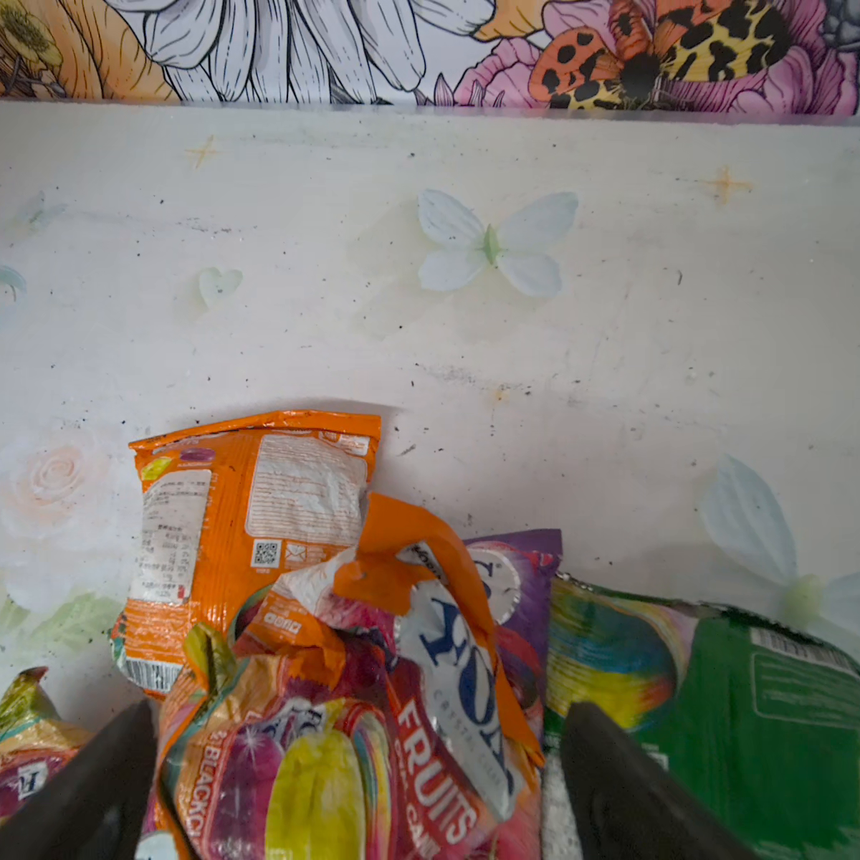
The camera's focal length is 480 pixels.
Question: If the green packet at x=747, y=703 were nudged slightly to the right in the image, would the gap between it and the orange candy packet at x=254, y=488 in the photo shrink?
Answer: No.

Question: If the picture were mirrored top-to-bottom, would the orange candy packet at x=254, y=488 then sit nearer the bottom edge than the green packet at x=747, y=703?
Answer: Yes.

Question: A hand sweeping in sideways from the left side of the frame would come level with which one first, the orange candy packet at x=254, y=488 or the green packet at x=747, y=703?
Answer: The orange candy packet.

Question: If the camera fired its flash, would the green packet at x=747, y=703 catch more of that light than the orange candy packet at x=254, y=488?
Answer: Yes.

